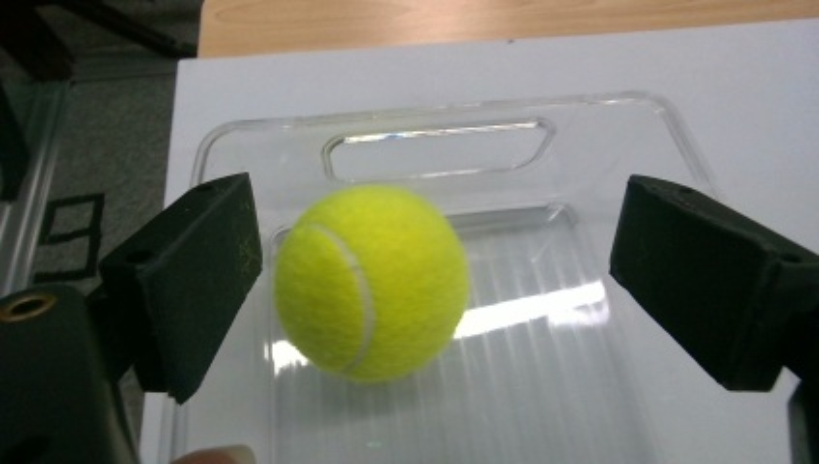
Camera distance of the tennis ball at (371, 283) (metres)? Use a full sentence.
The range from the camera to the tennis ball at (371, 283) is 0.121 metres.
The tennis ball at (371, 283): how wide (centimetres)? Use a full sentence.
A gripper closing on the tennis ball at (371, 283) needs an opening of about 6.2 centimetres.
